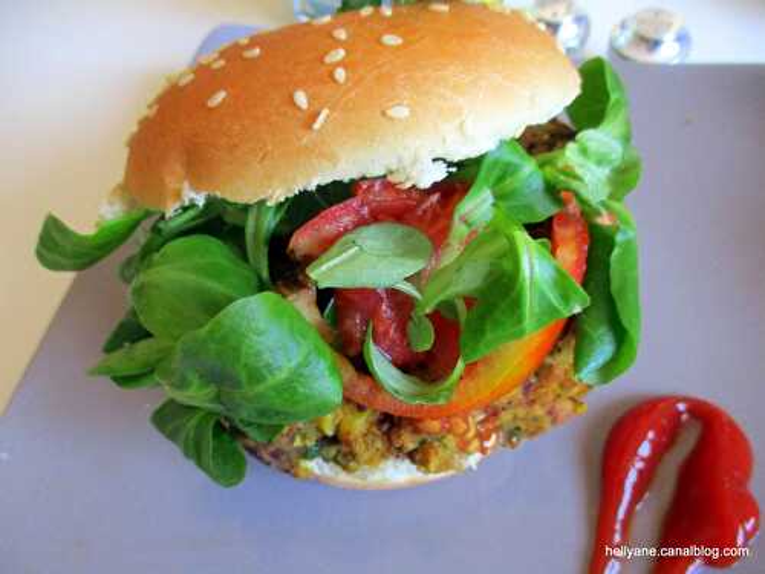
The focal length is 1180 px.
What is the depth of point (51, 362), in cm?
29.7
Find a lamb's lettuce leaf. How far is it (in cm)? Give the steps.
Location: (83, 245)
Endpoints: (35, 254), (150, 215)
Span in pixels = sqrt((150 - 35)^2 + (254 - 215)^2) = 121 px
Physical span: about 2.7 cm
Distance from the camera = focal length * physical span / span in pixels = 1180 * 2.7 / 121 = 26.3 cm
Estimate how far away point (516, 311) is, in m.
0.226
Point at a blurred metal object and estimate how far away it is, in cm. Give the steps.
Location: (652, 37)
Endpoints: (611, 35), (689, 39)
Span in pixels = sqrt((689 - 611)^2 + (39 - 35)^2) = 78 px
Physical span: about 2.5 cm
Distance from the camera = focal length * physical span / span in pixels = 1180 * 2.5 / 78 = 37.8 cm
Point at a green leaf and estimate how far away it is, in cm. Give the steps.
Location: (256, 365)
Endpoints: (162, 363), (338, 372)
Span in pixels = sqrt((338 - 162)^2 + (372 - 363)^2) = 176 px
Physical span: about 3.4 cm
Distance from the camera = focal length * physical span / span in pixels = 1180 * 3.4 / 176 = 22.8 cm
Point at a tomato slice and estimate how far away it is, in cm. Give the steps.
Location: (502, 358)
Endpoints: (392, 414), (588, 245)
Span in pixels = sqrt((588 - 392)^2 + (414 - 245)^2) = 259 px
Physical span: about 5.3 cm
Distance from the camera = focal length * physical span / span in pixels = 1180 * 5.3 / 259 = 24.1 cm
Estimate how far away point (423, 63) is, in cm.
23.1
